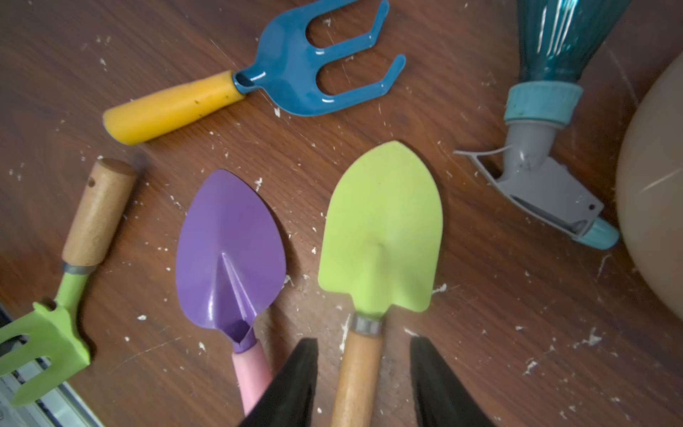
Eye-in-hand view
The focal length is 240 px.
[request] Which of these two is further from the camera: the spot at (310, 396), the lime-green trowel at (381, 229)? Use a full sentence.
[reply] Of the spot at (310, 396) and the lime-green trowel at (381, 229), the one sitting further away is the lime-green trowel at (381, 229).
[request] What distance separates the purple trowel at (229, 251) from the camera? Use a full sentence.
[reply] From the lens, the purple trowel at (229, 251) is about 17.2 centimetres away.
[request] Can you tell how far the spot at (562, 320) is from the camera? Use a full sentence.
[reply] The picture puts the spot at (562, 320) at a depth of 14.6 centimetres.
[request] In this picture, how far from the camera is the spot at (605, 369)? Tell me briefly.
[reply] The depth of the spot at (605, 369) is 14.1 centimetres.
[request] Taking 10 centimetres as the threshold, is the spot at (364, 168) beyond it from the camera? Write 1 for yes and 0 for no.
[reply] 1
[request] How far is the spot at (437, 265) from where the picture was taken? Tell me briefly.
[reply] The depth of the spot at (437, 265) is 15.9 centimetres.
